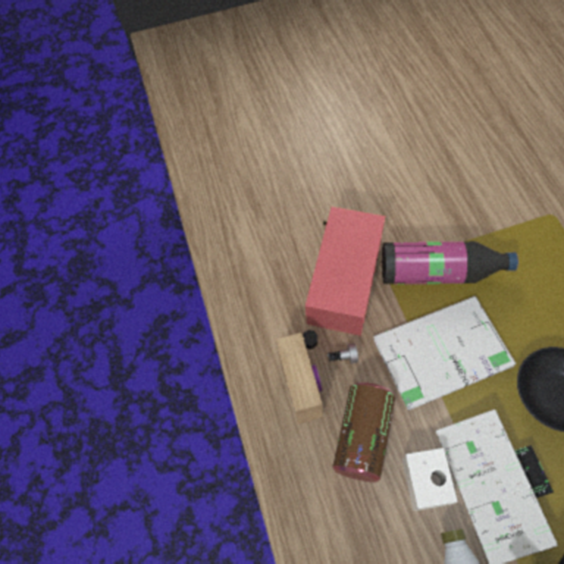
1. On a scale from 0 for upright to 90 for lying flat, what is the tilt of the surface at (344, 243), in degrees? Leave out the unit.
90
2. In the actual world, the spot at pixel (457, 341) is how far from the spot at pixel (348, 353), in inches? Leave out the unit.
6.6
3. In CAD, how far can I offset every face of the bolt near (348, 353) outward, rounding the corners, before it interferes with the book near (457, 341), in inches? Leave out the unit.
1.3
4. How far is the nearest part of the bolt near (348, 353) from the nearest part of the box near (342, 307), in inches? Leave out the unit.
0.8
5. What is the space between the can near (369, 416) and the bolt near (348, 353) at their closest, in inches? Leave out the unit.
1.6
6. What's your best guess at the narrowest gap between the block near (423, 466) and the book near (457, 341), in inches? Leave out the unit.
2.6
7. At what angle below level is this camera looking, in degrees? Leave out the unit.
63
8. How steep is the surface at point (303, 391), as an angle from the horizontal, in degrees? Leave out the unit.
0
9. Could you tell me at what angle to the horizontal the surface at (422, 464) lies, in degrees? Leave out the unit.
1
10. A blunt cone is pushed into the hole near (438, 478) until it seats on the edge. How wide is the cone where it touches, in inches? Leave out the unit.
0.8
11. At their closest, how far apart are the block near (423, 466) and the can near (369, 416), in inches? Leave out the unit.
1.0
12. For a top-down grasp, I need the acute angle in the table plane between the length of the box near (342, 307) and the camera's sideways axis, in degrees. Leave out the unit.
75
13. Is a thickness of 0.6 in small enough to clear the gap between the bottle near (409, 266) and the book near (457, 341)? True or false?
True
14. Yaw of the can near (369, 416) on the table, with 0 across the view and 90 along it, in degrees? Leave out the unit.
75
